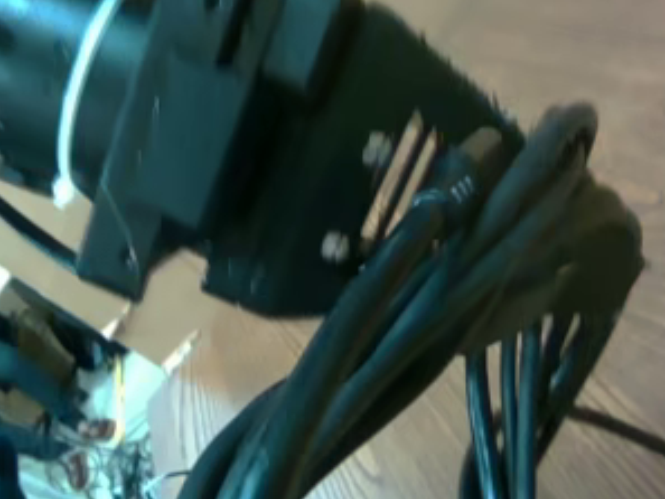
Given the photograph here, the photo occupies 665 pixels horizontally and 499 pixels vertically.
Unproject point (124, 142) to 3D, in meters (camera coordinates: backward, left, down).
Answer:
(-0.136, 0.040, -0.021)

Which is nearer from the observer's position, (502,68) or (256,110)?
(256,110)

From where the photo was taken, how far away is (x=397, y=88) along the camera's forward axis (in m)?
0.147

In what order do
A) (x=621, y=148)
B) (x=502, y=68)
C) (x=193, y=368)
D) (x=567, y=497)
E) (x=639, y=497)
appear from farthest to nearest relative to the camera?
(x=193, y=368)
(x=502, y=68)
(x=621, y=148)
(x=567, y=497)
(x=639, y=497)

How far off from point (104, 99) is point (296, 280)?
0.181ft

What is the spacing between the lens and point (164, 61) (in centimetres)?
13.2

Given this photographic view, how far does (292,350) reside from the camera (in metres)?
0.797

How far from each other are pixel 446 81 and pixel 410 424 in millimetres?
480

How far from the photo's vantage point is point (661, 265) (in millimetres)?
520

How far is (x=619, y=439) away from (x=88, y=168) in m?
0.399

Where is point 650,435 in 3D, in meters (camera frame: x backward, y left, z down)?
(-0.445, -0.181, 0.108)

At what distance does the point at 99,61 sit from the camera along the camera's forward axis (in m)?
0.145

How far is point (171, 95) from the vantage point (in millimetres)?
132

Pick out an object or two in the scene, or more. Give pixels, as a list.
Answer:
- cords (415, 330)

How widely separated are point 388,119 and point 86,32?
0.064 metres

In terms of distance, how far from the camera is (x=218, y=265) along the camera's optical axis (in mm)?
156

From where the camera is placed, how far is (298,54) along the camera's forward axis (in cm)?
12.9

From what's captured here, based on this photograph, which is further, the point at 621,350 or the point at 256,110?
the point at 621,350
